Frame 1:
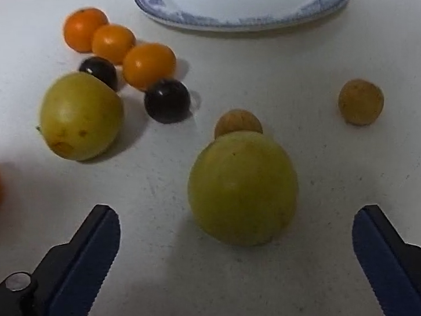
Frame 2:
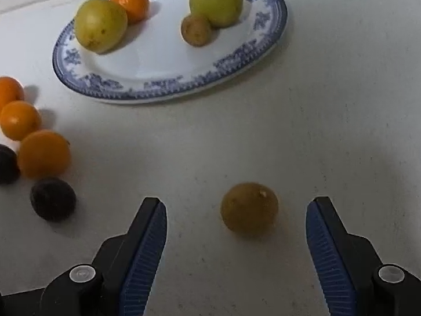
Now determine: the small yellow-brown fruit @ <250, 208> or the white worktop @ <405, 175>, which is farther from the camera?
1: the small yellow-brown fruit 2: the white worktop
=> 2
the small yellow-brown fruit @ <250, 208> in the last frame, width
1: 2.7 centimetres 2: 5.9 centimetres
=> 1
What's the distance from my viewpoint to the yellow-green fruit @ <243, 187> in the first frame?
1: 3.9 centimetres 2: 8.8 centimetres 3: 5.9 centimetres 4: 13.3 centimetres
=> 4
